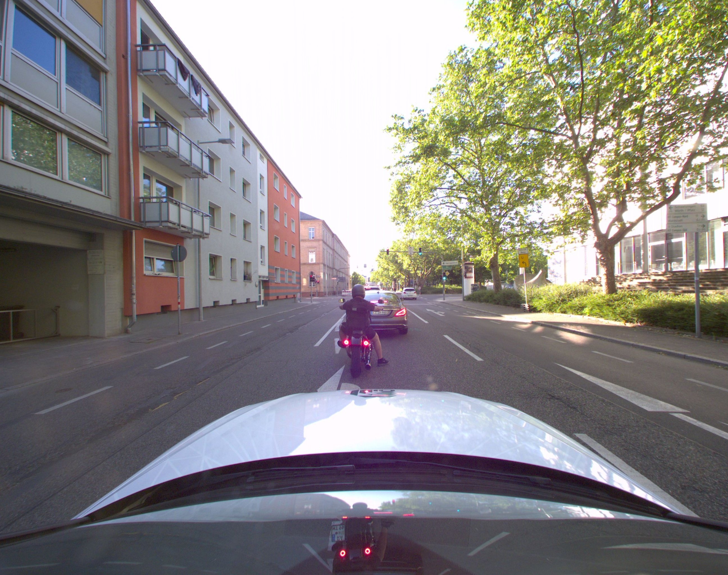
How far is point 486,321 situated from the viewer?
11.8 m

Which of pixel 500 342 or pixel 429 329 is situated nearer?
pixel 500 342

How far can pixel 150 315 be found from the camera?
10.6m

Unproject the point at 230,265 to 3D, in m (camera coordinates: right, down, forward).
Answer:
(-8.36, -1.22, 16.42)

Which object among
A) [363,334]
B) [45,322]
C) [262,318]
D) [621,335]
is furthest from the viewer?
[262,318]

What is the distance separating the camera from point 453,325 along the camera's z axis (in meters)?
10.8

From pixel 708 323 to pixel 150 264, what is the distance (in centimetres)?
1818

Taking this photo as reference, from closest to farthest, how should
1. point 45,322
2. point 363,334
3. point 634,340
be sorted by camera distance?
point 363,334, point 634,340, point 45,322

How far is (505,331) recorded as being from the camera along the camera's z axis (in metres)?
9.20

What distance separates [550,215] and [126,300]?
22.0 meters

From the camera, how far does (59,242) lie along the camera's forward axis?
808 centimetres

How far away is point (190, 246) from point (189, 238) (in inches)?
21.7

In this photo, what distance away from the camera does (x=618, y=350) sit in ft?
21.6

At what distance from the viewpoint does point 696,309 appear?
7.21m

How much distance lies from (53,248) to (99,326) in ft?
10.0

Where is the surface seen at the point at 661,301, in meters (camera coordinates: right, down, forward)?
(9.36, 0.50, 8.71)

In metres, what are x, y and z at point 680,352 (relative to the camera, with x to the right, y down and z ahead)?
(6.86, 1.45, 5.99)

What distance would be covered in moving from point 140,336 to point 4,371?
3800 millimetres

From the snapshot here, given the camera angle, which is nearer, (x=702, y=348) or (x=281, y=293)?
(x=702, y=348)

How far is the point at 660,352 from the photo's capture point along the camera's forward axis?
6.38m

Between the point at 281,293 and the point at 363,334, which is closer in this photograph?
the point at 363,334

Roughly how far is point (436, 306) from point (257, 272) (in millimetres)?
13746

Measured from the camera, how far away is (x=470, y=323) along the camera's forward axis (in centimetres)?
1129
